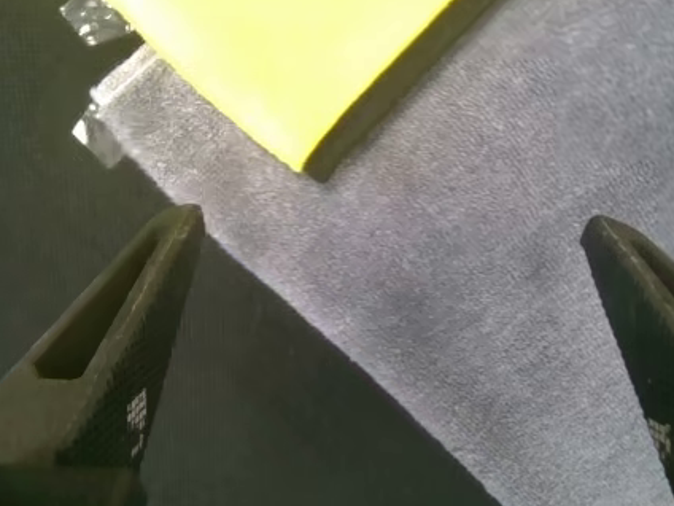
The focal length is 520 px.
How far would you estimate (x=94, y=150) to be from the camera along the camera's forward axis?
177 millimetres

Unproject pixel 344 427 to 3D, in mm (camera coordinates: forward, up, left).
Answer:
(216, -73, -3)

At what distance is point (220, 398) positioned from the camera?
0.212 meters

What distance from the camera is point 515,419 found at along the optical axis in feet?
0.690

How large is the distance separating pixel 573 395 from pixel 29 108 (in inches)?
8.93

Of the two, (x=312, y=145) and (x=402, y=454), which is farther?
(x=402, y=454)

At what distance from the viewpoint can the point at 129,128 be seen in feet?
0.545

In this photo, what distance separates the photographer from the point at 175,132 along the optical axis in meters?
0.168

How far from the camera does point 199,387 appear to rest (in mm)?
209

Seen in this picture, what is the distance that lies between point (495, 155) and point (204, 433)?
16.0 cm

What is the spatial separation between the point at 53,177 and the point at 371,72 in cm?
11.6

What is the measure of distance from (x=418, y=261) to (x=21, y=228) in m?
0.143

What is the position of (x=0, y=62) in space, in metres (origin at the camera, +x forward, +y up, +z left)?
(0.168, 0.062, 0.109)

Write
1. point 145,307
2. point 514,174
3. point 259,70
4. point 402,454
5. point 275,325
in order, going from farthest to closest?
point 402,454
point 275,325
point 514,174
point 259,70
point 145,307

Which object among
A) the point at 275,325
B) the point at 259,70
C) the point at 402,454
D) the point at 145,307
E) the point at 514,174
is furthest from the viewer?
the point at 402,454

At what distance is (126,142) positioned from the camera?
168 mm

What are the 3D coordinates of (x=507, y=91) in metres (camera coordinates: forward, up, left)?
(0.166, 0.053, -0.056)

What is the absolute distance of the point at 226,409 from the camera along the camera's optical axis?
21.3cm

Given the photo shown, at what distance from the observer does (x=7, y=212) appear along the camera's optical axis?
0.606ft

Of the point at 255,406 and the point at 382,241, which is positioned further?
the point at 255,406

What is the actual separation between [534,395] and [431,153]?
4.26 inches

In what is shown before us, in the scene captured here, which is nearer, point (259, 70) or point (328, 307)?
point (259, 70)

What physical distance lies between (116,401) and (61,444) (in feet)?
0.047
